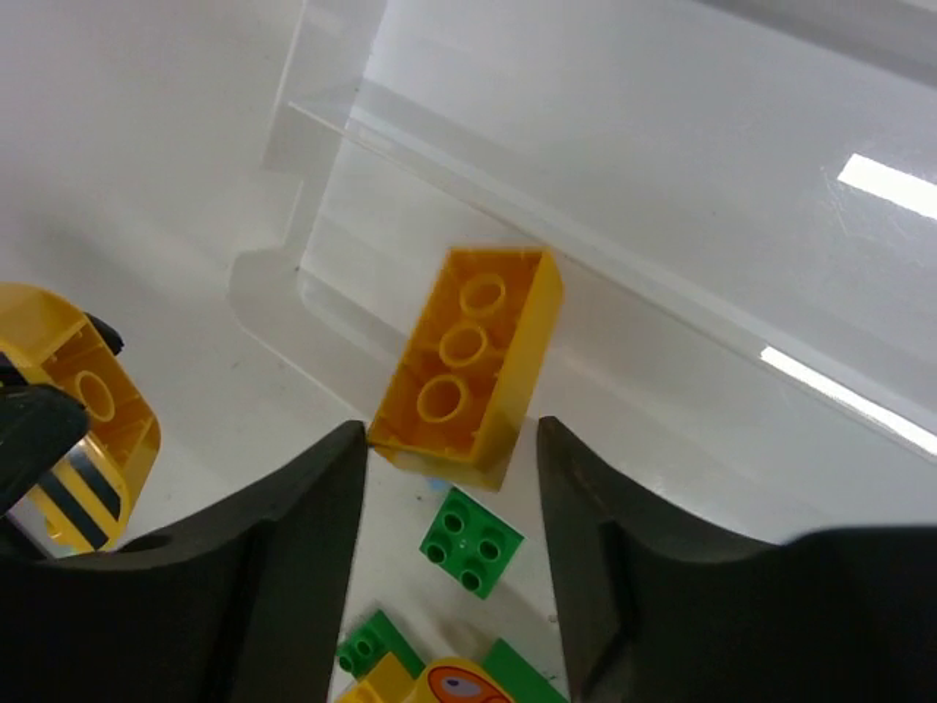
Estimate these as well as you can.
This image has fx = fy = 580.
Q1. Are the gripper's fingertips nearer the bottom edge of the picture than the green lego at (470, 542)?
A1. No.

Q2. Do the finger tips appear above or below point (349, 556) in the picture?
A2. In the picture, the finger tips are above point (349, 556).

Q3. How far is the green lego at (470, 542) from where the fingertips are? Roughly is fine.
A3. The straight-line distance between the gripper tips and the green lego at (470, 542) is 8 cm.

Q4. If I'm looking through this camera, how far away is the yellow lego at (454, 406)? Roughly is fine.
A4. The yellow lego at (454, 406) has a depth from the camera of 15 cm.

